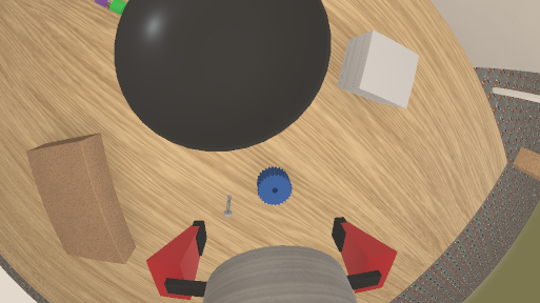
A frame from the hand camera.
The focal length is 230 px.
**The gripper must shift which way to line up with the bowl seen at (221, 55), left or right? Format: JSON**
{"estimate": "left"}

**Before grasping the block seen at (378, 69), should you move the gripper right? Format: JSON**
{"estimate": true}

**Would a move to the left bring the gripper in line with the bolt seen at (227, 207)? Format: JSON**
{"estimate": true}

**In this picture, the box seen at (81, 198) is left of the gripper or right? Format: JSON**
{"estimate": "left"}

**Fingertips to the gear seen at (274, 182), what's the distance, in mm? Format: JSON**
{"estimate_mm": 60}

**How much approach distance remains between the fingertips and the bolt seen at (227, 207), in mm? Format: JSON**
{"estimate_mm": 73}

